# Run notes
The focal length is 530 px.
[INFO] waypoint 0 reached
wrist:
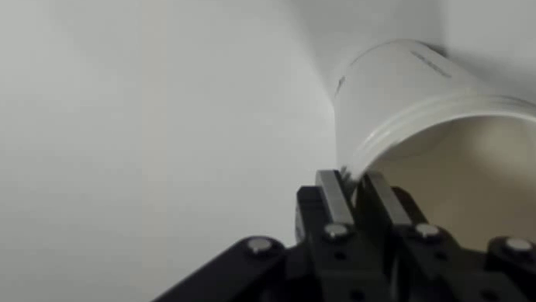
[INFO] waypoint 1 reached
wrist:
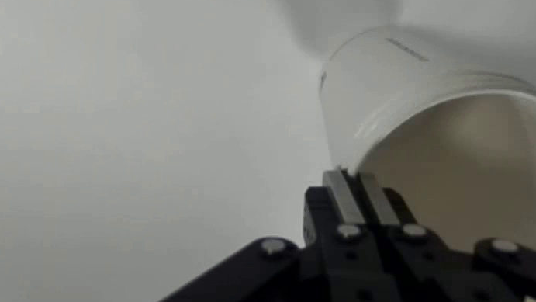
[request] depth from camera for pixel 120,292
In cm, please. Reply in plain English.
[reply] About 33.7 centimeters from the camera.
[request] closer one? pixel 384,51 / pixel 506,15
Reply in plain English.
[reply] That would be pixel 384,51.
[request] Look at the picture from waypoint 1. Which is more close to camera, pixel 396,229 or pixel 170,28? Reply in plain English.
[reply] Pixel 396,229 is nearer.
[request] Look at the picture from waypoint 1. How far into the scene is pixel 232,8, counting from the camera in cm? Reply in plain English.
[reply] 25.0 centimeters or so.
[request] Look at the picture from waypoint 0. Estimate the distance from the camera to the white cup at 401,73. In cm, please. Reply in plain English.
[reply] 20.3 centimeters from the camera.
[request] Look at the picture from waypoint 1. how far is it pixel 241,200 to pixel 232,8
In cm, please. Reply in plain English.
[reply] approx 11.4 centimeters
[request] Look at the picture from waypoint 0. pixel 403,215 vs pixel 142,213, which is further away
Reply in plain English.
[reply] Pixel 142,213 is farther.
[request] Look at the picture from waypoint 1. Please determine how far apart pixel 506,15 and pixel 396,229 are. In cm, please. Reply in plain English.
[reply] Around 18.6 centimeters, point to point.
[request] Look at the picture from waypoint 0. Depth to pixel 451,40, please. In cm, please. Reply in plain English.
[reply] Approximately 24.1 centimeters.
